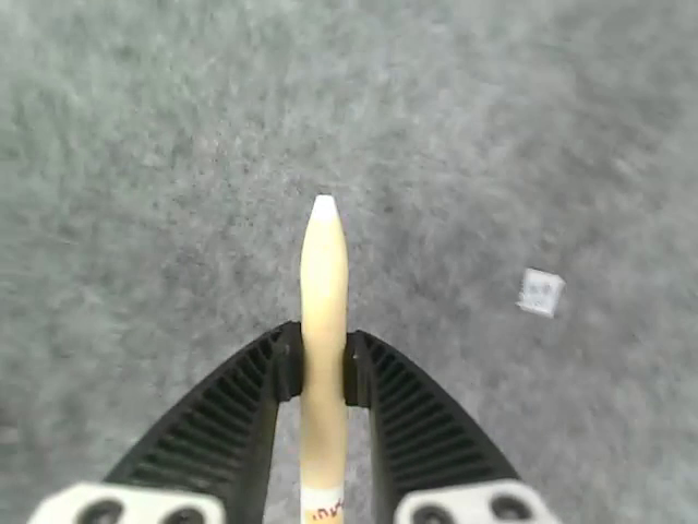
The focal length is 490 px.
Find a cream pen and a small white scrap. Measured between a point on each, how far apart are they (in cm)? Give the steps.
Cream pen: pixel (324, 284), depth ≈ 12.4 cm
Small white scrap: pixel (542, 293), depth ≈ 16.7 cm
Difference across the image ≈ 7.1 cm
Depth difference = 16.7 - 12.4 = 4.3 cm
Straight-line distance = √(difference across the image² + depth difference²) = √(7.1² + 4.3²) = 8.3 cm
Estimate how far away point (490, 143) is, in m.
0.16
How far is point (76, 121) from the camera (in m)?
0.14
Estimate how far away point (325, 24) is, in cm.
14.3
